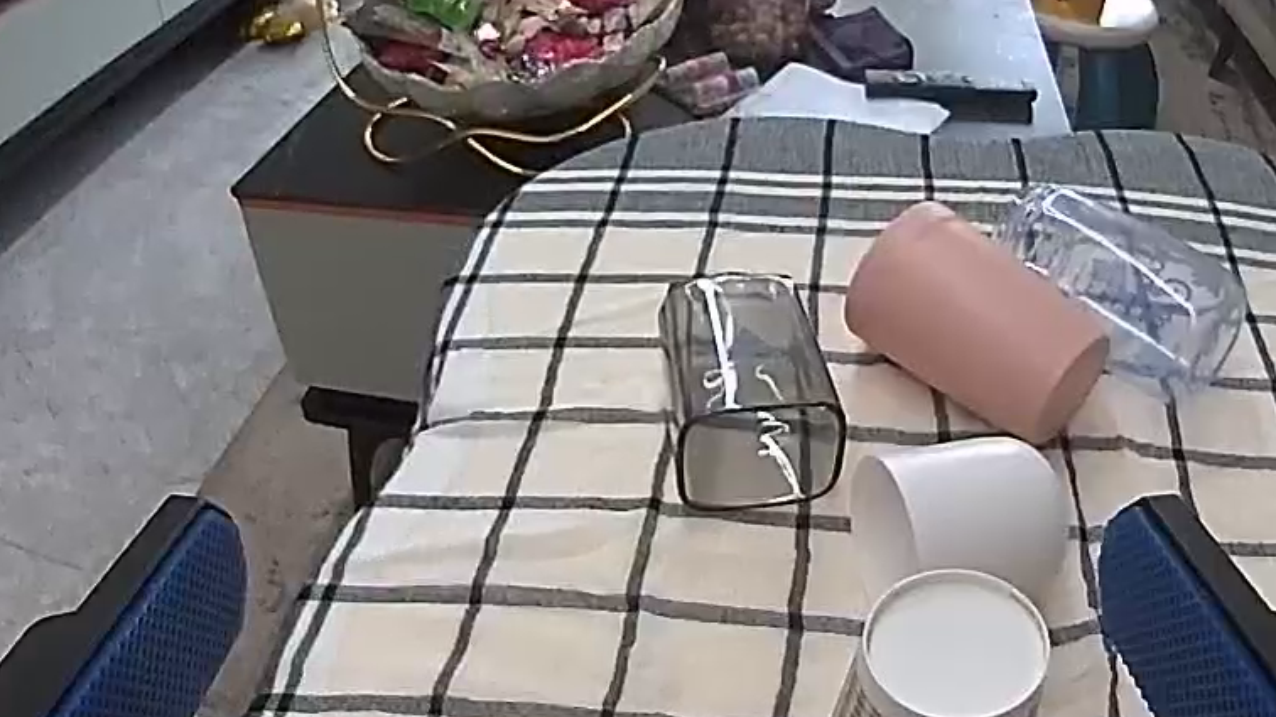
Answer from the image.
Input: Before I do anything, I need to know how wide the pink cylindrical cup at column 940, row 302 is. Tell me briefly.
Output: Best guess: 6.6 cm.
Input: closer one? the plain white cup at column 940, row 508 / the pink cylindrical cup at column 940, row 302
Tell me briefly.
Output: The plain white cup, it seems.
